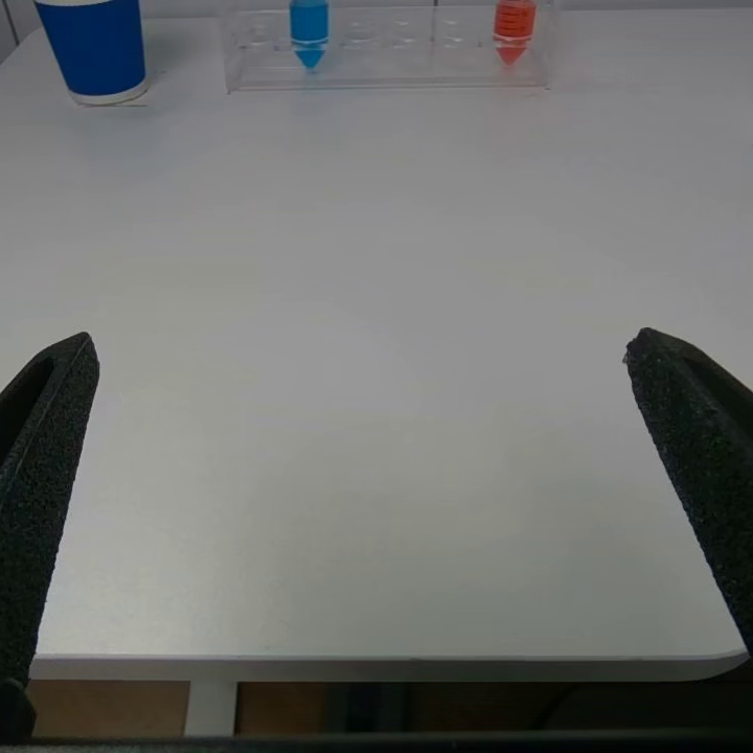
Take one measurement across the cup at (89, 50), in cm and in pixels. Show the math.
Physical size ≈ 6.3 cm
Edges: (53, 54), (144, 46)
Apparent size = √((144 - 53)² + (54 - 46)²) = 91 px
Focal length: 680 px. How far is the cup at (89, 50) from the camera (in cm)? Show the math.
Distance = focal length × physical size / apparent size = 680 × 6.3 / 91 = 47.1 cm
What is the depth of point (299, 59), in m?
0.503
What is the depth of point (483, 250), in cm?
36.4
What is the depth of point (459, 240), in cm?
37.2
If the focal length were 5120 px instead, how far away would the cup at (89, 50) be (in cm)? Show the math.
Distance = focal length × physical size / apparent size = 5120 × 6.3 / 91 = 354.5 cm
